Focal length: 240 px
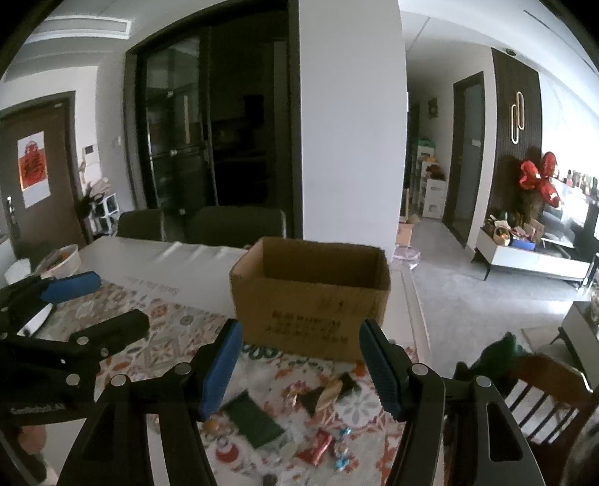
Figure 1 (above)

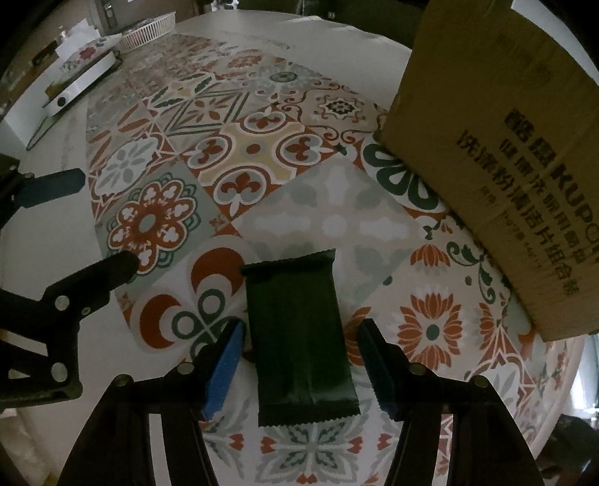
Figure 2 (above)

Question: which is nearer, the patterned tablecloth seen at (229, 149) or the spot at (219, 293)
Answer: the spot at (219, 293)

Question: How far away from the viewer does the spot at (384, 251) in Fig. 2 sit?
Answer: 0.14 meters

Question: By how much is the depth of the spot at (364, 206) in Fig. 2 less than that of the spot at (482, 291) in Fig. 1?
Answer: 1.41 meters

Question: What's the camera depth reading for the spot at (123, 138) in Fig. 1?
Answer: 1.48 meters

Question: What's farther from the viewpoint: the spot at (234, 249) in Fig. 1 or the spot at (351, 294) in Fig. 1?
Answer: the spot at (234, 249) in Fig. 1

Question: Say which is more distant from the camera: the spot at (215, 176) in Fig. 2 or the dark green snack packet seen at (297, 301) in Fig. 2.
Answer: the spot at (215, 176) in Fig. 2

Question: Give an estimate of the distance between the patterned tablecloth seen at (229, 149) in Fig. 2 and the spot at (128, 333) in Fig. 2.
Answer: 0.15 meters

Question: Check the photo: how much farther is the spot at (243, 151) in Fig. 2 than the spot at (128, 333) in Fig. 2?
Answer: 0.06 meters

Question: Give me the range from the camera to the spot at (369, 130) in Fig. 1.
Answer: 1.16 meters

